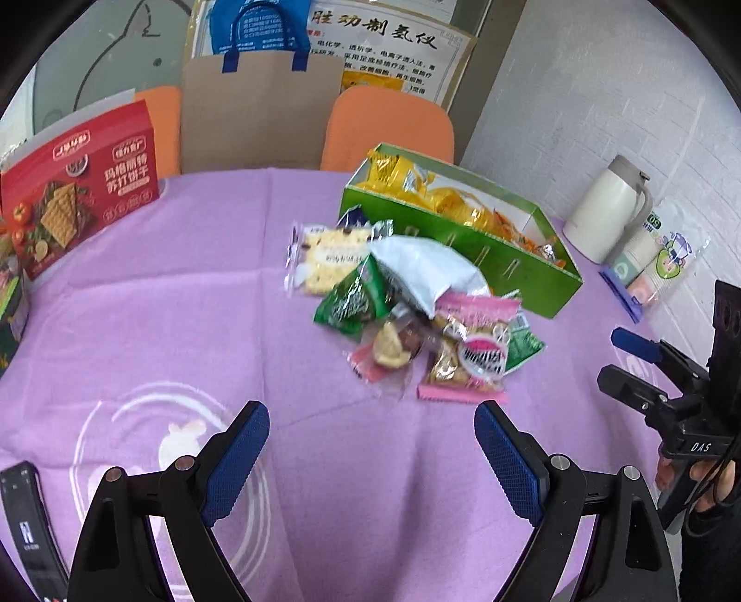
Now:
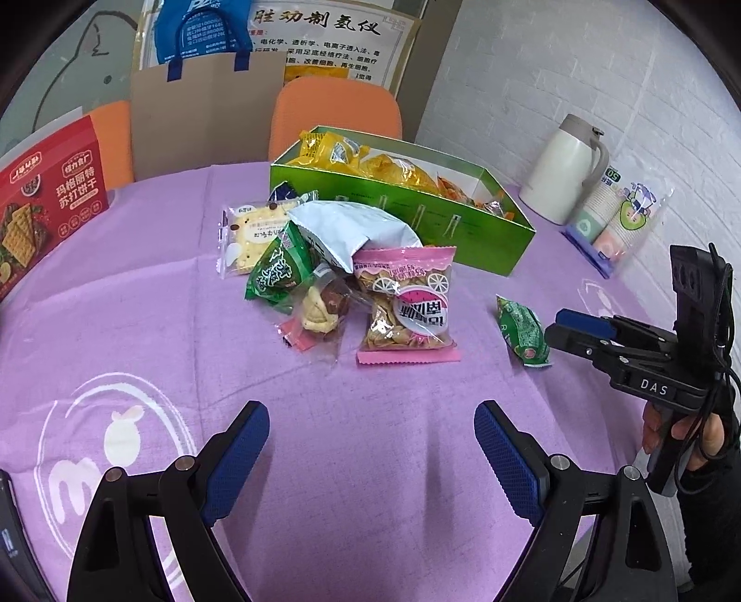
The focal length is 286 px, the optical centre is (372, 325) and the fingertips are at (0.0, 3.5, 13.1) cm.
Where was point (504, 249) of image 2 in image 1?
[552, 294]
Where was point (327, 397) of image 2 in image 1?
[391, 429]
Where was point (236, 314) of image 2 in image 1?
[305, 337]
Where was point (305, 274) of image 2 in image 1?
[381, 309]
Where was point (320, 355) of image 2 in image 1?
[388, 388]
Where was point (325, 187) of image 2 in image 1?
[397, 217]
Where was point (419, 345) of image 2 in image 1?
[475, 387]
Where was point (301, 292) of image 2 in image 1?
[374, 325]
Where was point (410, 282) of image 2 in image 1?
[478, 330]
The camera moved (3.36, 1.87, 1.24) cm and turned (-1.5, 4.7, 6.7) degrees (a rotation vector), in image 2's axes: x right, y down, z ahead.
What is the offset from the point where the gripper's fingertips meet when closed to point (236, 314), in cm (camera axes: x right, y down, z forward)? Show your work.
In image 1: (305, 337)
Lens distortion: too large to triangulate
Estimated depth ≈ 19.4 cm
Right of the camera ≈ -10.0 cm
Down from the camera ≈ -0.9 cm
From the fingertips = (right, down, depth) - fingertips = (-10.0, -0.9, 19.4) - (0.0, 3.5, 13.1) = (-10.0, -4.4, 6.3) cm
Between the fingers? no
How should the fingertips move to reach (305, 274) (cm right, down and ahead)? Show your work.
In image 1: (381, 309)
Lens distortion: small
Corrected for the turn = (381, 309) rotated by (1.5, -4.7, -6.7) degrees = (355, 302)
Disparity in x = 355 - 305 = 50 px
Pixels from centre = 355 - 372 = -17 px
Depth = (focal length * move right - pixels from centre * move ahead) / disparity = (286 * 3.36 - (-17) * 1.24) / 50 = (960.96 - (-21.08)) / 50 = 982.04 / 50 = 19.6 cm
Right of the camera ≈ -4.7 cm
Down from the camera ≈ -3.6 cm
From the fingertips = (right, down, depth) - fingertips = (-4.7, -3.6, 19.6) - (0.0, 3.5, 13.1) = (-4.7, -7.1, 6.5) cm
Between the fingers? no
